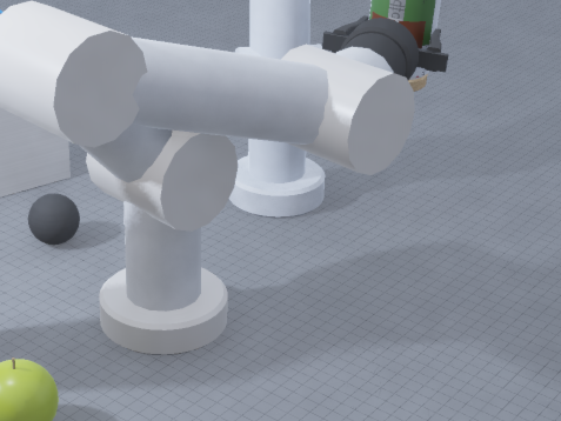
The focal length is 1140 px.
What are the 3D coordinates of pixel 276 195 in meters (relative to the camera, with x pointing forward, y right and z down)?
(1.313, -0.004, -0.017)

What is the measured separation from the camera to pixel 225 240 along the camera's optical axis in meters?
1.28

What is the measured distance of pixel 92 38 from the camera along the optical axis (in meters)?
0.87

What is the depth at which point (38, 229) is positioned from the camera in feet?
4.03

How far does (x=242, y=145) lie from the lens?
1.51 meters

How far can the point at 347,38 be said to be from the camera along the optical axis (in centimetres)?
116.7

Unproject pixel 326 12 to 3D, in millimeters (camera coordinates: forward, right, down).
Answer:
(2025, 81, -350)

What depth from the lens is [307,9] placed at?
1.27 meters

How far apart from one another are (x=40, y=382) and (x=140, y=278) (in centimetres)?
16.8

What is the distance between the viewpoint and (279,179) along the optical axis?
133.1 cm

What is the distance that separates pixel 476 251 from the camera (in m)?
1.28

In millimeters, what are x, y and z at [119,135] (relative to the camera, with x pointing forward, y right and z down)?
(951, -135, -62)

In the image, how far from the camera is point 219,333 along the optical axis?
110.4 cm
